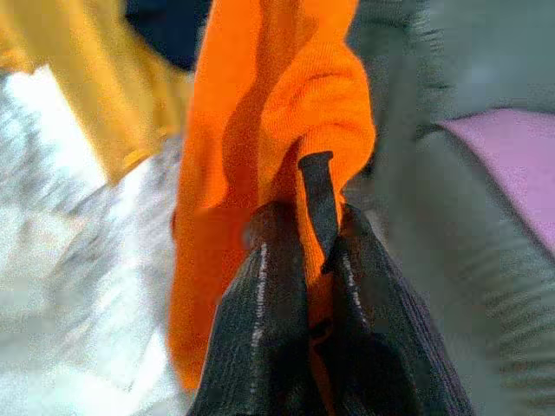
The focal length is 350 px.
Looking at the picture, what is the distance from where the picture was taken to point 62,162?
3.604 ft

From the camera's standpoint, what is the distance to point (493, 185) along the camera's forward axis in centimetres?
52.2

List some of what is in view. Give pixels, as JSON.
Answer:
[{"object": "orange fabric", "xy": [259, 130]}]

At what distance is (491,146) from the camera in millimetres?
542

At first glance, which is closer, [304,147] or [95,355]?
[304,147]

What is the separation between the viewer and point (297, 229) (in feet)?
0.240

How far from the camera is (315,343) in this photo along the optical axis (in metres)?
0.069

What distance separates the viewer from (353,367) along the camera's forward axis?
0.201 feet

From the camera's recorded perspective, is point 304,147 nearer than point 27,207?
Yes

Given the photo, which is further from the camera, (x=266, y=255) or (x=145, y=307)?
(x=145, y=307)

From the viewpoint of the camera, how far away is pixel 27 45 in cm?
61.5

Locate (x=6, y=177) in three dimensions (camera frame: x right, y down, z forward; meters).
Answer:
(-0.811, -0.081, 1.047)

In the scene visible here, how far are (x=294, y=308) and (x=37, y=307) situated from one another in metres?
0.969

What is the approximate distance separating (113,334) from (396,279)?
0.866 meters

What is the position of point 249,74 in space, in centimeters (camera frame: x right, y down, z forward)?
(-0.9, -4.3, 11.7)

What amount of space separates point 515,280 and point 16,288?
1024mm

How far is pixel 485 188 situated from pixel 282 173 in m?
0.545

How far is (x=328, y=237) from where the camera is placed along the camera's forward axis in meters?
0.071
